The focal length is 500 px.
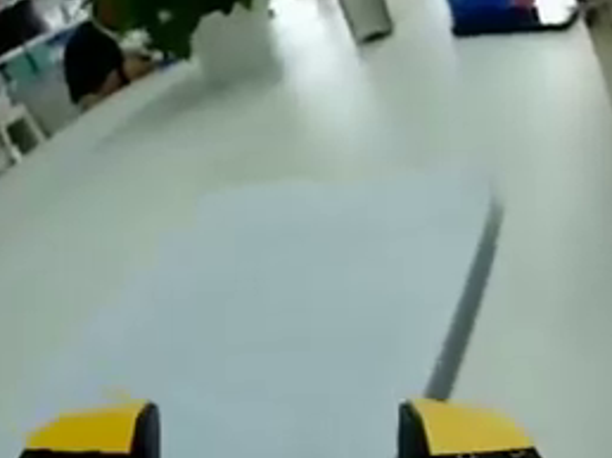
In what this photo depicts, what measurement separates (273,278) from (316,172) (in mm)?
142

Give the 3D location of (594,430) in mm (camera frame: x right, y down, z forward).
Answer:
(110, 78, 157)

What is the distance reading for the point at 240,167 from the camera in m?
0.50

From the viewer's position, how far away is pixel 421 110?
457 mm

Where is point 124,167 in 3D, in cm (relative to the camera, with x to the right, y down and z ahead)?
(-25.3, -8.5, 66.7)

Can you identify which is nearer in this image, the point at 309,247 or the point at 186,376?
the point at 186,376

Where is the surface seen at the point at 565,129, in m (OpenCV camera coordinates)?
(0.196, -0.071, 0.336)

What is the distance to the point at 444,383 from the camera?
206 millimetres

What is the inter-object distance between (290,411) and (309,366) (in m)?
0.03

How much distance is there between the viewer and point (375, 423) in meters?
0.20

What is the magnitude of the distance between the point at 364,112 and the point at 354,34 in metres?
0.32

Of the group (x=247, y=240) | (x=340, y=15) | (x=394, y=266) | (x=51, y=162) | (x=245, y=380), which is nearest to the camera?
(x=245, y=380)

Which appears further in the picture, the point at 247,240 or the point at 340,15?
the point at 340,15

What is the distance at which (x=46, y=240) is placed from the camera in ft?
1.77

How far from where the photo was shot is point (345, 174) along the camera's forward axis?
399 mm

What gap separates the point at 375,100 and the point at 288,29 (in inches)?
29.13

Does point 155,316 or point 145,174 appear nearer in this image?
point 155,316

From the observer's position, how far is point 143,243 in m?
0.43

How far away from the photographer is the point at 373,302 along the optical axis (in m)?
0.26

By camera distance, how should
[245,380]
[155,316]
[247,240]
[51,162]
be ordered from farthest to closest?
[51,162]
[247,240]
[155,316]
[245,380]

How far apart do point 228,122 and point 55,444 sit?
60.3cm

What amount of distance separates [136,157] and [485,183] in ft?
1.72

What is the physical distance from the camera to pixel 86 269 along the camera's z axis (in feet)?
1.41
